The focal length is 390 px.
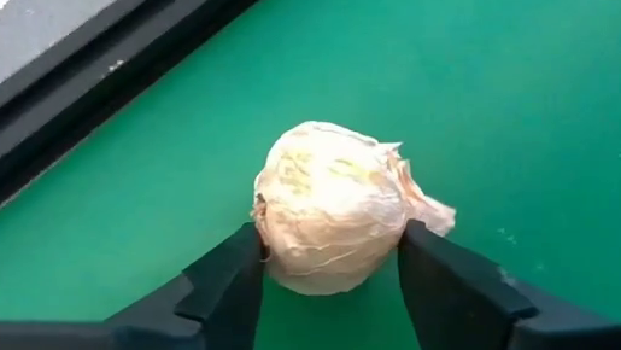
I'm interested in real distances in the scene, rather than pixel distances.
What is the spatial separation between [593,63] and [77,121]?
181 millimetres

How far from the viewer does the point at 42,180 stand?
11.8 centimetres

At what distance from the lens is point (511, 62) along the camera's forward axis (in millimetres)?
144

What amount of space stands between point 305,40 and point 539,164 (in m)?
0.091

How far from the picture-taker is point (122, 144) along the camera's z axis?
12.4cm

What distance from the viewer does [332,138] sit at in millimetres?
105

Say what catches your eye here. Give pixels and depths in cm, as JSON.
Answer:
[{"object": "whitish garlic bulb", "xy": [329, 204], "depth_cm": 9.4}]

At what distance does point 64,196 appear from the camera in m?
0.118

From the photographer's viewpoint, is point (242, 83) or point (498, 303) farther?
point (242, 83)

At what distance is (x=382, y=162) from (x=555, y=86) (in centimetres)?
8.4

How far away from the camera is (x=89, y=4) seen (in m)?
0.124

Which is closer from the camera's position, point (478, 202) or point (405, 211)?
point (405, 211)

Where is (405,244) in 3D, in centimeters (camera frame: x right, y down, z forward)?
(2.4, 1.7, 9.8)

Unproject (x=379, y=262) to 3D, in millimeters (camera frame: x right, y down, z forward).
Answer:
(18, 23, 103)

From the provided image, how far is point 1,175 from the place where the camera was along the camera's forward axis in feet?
0.372

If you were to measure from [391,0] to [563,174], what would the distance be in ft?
0.281

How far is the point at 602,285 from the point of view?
129 millimetres

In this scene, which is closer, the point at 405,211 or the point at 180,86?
the point at 405,211
